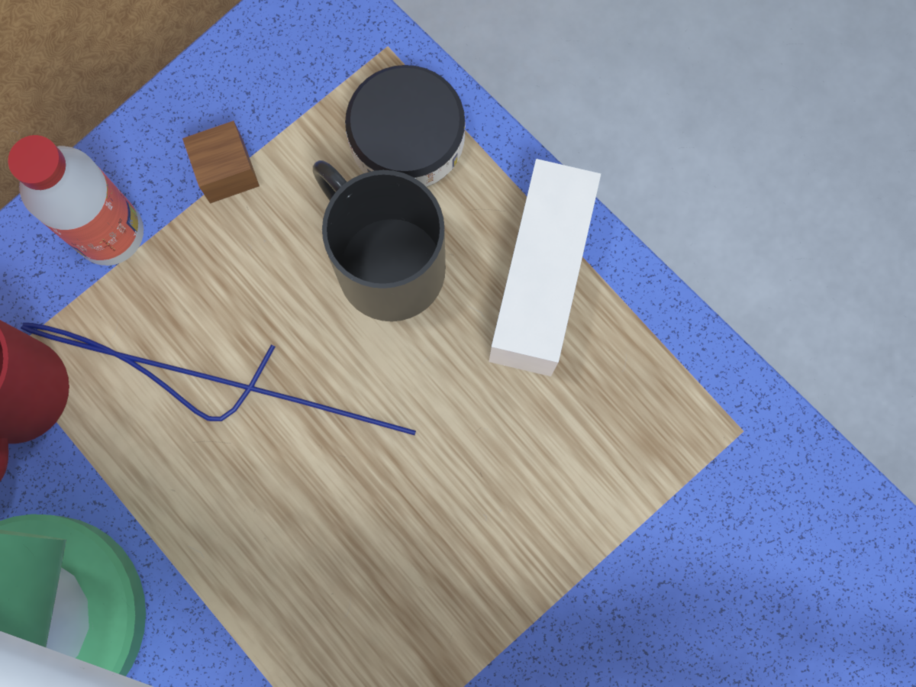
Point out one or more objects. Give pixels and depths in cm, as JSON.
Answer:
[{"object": "block", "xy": [544, 268], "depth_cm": 77.2}, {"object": "mug", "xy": [383, 241], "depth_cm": 83.1}]

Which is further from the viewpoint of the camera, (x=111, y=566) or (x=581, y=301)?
(x=581, y=301)

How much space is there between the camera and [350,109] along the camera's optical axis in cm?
81.8

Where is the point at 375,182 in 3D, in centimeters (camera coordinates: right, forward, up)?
(-5.4, 75.3, 10.4)

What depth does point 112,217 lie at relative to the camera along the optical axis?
2.515 feet

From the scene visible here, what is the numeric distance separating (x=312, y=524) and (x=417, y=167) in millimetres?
258

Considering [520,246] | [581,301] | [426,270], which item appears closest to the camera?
[426,270]

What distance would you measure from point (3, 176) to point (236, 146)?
0.412 metres

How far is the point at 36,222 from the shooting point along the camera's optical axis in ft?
2.748

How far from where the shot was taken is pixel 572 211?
779mm

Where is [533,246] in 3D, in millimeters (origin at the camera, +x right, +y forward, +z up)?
(51, 775, 65)

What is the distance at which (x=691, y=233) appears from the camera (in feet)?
4.922

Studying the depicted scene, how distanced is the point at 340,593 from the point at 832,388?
2.886ft

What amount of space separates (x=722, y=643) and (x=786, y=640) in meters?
0.044

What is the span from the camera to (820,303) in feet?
4.868

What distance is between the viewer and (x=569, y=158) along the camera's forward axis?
1519 mm

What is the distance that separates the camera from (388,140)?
813 mm

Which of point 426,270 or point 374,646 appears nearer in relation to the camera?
point 426,270
